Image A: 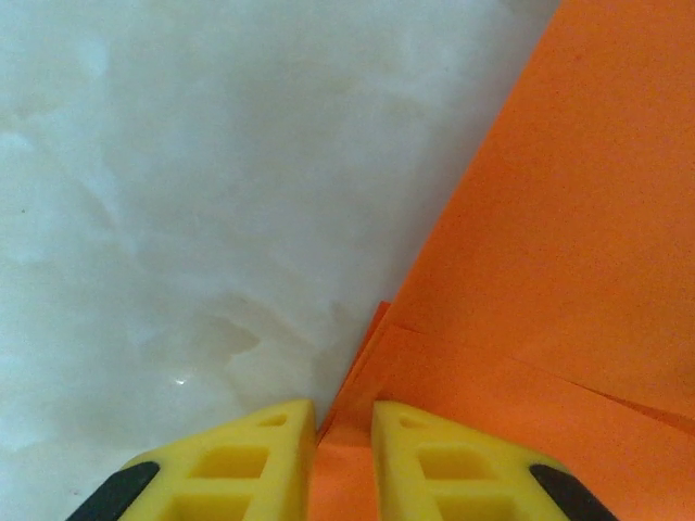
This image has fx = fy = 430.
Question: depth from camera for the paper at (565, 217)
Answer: ~0.081 m

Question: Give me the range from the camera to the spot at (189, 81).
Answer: ~0.075 m

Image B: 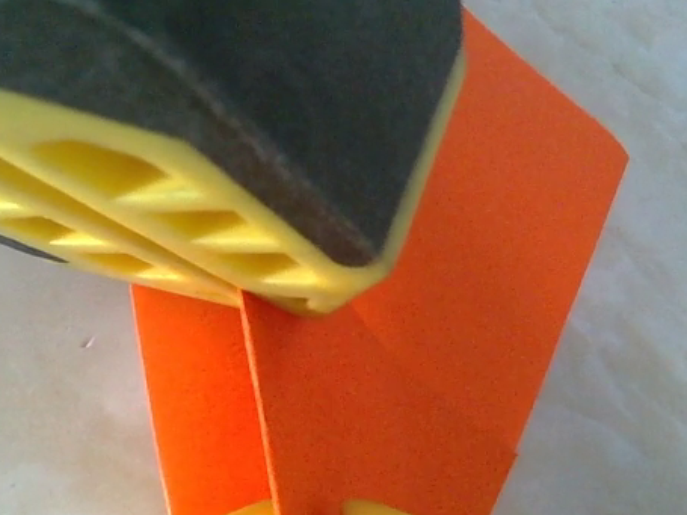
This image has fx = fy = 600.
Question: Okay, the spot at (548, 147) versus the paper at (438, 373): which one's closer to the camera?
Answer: The paper at (438, 373)

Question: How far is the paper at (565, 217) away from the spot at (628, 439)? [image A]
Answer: ~0.054 m

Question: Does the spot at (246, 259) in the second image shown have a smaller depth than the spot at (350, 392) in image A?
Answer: Yes

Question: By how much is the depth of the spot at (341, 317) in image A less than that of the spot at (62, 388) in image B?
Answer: 0.020 m

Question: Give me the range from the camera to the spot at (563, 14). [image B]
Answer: ~0.221 m

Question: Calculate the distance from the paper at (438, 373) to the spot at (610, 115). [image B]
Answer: ~0.118 m

